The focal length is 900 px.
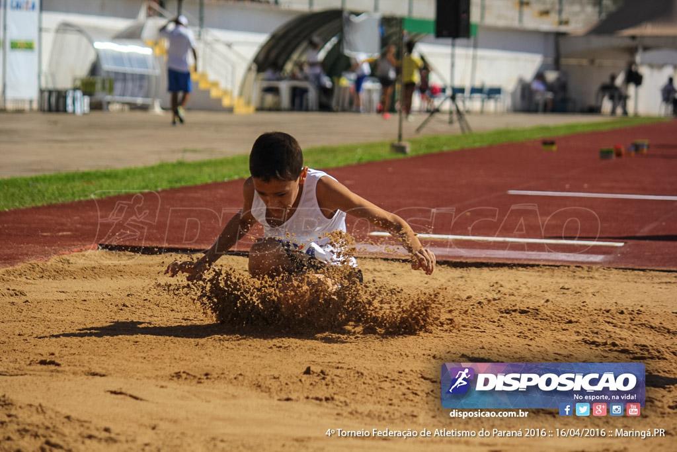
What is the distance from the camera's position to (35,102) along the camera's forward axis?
24.0m

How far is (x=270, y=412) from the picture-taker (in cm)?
316

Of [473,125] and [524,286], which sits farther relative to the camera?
[473,125]

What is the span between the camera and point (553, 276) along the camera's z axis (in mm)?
5945

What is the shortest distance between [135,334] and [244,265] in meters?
1.86

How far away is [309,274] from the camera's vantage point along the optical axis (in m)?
4.49

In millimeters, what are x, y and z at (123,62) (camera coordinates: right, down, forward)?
(-6060, -4599, 25375)

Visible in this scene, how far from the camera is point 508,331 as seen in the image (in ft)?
14.5

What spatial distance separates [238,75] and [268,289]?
26.8 m

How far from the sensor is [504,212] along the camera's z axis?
28.2ft

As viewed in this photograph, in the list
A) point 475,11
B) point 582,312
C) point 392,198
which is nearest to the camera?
point 582,312

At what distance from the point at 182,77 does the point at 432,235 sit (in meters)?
12.9

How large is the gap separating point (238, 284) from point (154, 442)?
1782 mm

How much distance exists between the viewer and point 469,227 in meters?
7.74

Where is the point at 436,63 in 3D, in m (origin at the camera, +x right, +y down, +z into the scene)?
(4.17, -6.90, 38.25)

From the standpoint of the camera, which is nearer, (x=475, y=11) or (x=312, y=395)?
(x=312, y=395)

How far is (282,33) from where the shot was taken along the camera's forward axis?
106 feet

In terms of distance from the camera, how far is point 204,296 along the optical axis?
4.68 metres

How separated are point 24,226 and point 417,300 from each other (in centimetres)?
401

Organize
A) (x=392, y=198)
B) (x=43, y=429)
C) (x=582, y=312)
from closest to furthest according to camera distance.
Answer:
(x=43, y=429), (x=582, y=312), (x=392, y=198)

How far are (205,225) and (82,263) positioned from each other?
5.35 feet

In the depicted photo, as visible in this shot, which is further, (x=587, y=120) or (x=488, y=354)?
(x=587, y=120)

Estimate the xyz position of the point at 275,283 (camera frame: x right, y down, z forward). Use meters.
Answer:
(-0.32, 0.29, 4.54)
